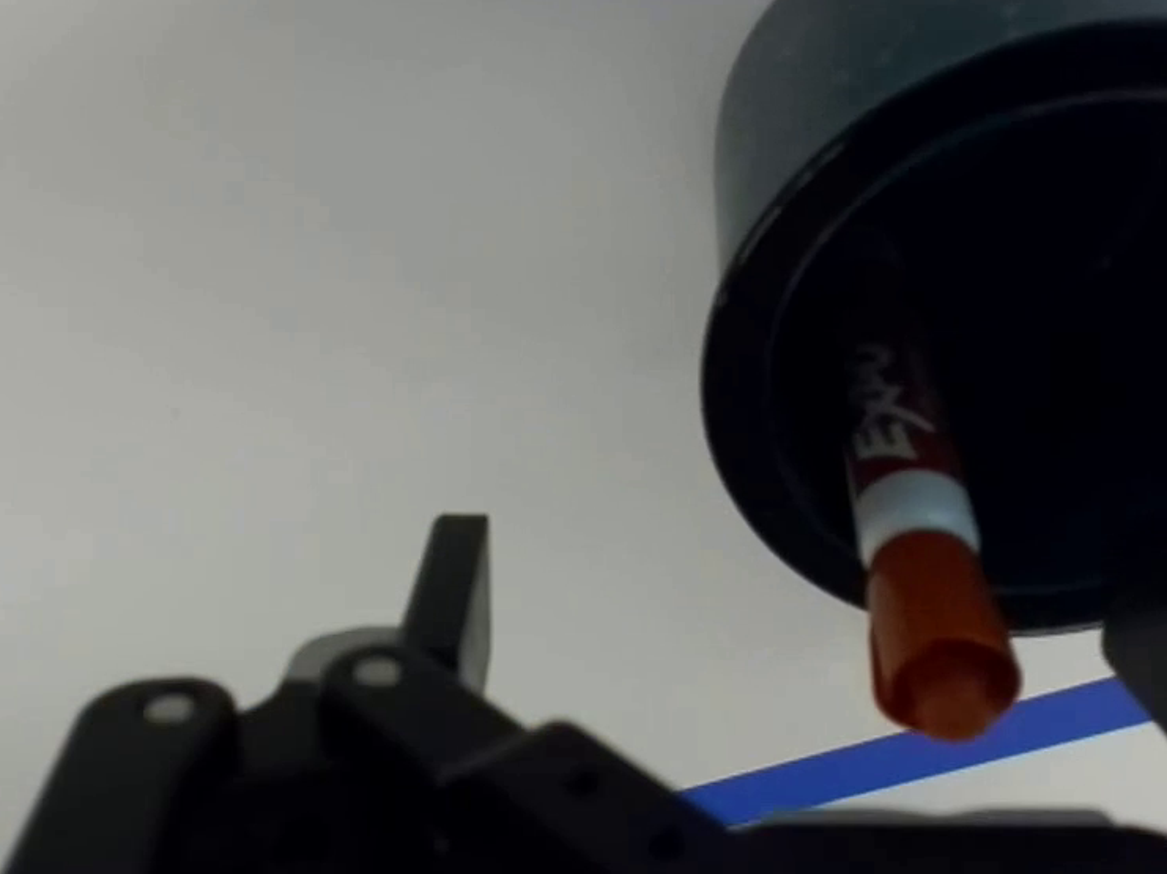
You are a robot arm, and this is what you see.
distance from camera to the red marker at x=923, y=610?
15.0 cm
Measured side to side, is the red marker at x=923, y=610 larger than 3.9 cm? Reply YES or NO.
NO
